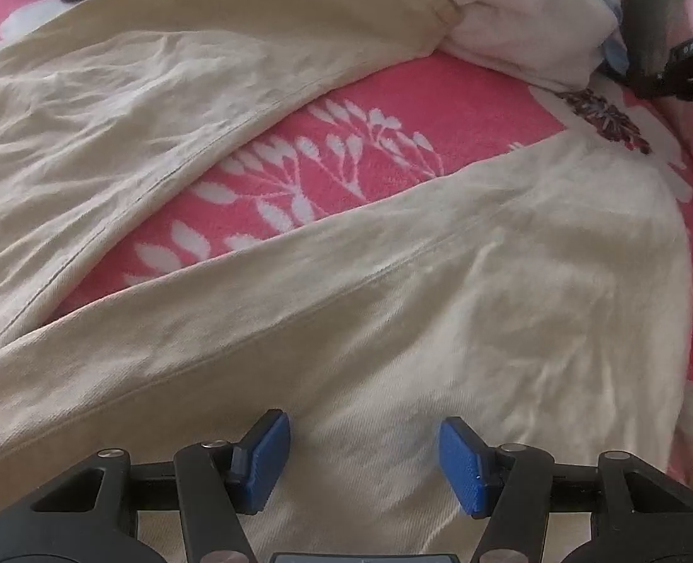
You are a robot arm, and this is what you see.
Camera-to-pixel column 369, row 249 range?
=> 0.203 meters.
Is pixel column 459, row 413 or is pixel column 144, row 411 the farther one from the camera?
=> Pixel column 459, row 413.
What distance separates pixel column 89, row 203 from pixel column 48, row 203?
=> 0.022 meters.
I need to know: is pixel column 48, row 203 over 0.13 meters from the camera?
=> Yes.
am i right that pixel column 598, row 125 is further from camera than pixel column 45, row 11
=> Yes.
I want to know how far pixel column 89, row 203 is from the camera.
=> 0.181 meters.
Find the distance between pixel column 45, row 11 and pixel column 459, row 413.
=> 0.454 meters.
